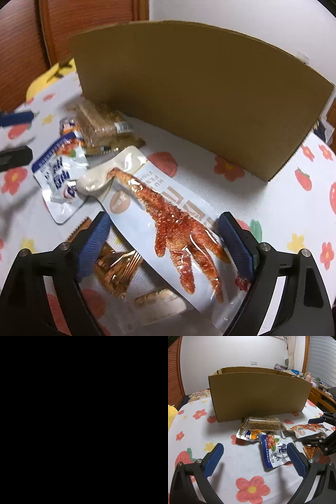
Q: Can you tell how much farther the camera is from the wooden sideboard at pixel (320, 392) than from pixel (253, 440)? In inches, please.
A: 28.3
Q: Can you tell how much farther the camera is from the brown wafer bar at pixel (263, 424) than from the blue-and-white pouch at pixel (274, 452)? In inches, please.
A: 1.2
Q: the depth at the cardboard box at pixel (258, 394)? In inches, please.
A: 6.9
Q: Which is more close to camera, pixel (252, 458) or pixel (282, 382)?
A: pixel (252, 458)
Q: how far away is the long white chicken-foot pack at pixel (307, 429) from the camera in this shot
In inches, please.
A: 6.8
